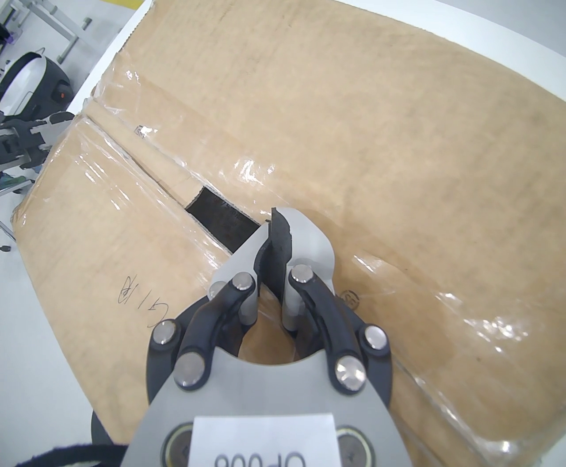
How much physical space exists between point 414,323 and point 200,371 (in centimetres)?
14.3

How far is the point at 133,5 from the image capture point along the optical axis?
146.2 cm

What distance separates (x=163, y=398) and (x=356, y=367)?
0.053 meters

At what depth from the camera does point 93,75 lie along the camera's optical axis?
43.0 cm

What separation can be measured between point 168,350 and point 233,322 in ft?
0.074

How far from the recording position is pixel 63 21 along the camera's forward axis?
44.78 inches

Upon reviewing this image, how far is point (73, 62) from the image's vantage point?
156.9 centimetres

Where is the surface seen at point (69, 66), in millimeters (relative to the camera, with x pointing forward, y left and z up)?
(1580, 1709, 1325)

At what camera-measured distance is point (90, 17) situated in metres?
1.641

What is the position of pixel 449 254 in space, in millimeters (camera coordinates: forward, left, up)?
(140, -120, -20)

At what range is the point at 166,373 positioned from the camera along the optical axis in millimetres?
61

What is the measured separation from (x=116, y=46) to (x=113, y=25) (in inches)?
72.48

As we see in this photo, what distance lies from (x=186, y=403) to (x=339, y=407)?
0.132 feet

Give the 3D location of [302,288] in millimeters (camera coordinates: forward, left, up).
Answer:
(81, -10, -24)

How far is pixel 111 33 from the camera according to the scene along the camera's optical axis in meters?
1.480

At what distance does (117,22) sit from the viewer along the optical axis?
1.483 metres

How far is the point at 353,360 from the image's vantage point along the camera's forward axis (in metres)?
0.060
